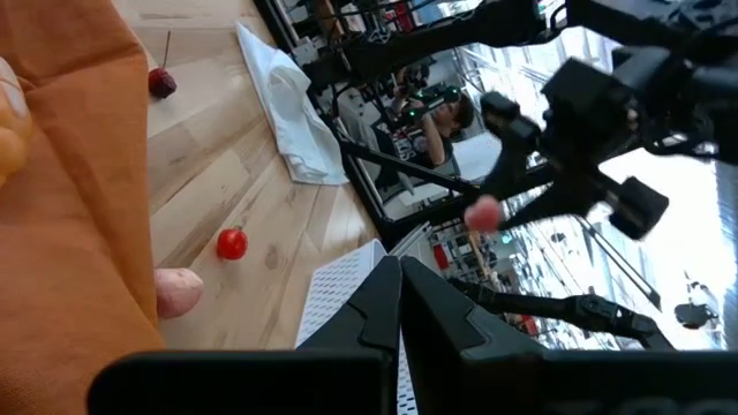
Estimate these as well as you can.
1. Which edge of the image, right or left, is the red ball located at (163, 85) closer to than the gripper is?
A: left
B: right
A
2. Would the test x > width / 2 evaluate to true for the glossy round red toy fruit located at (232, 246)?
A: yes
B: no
B
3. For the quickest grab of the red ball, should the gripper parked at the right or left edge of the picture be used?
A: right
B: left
B
